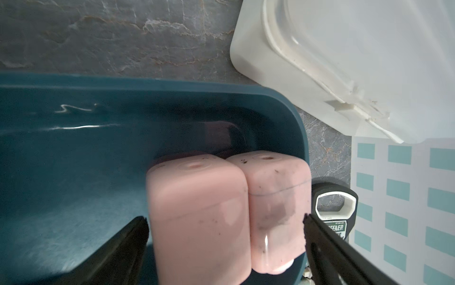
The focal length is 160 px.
The move that takes the tool tip to the dark blue bin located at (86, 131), in its own frame, is 10.3 cm left, 4.0 cm up and 4.3 cm forward.
